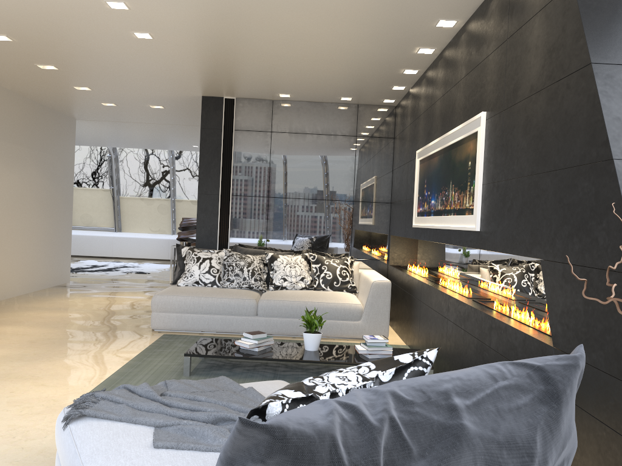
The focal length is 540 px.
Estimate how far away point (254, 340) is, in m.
4.524
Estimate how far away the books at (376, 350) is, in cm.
453.4
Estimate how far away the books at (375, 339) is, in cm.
454.0
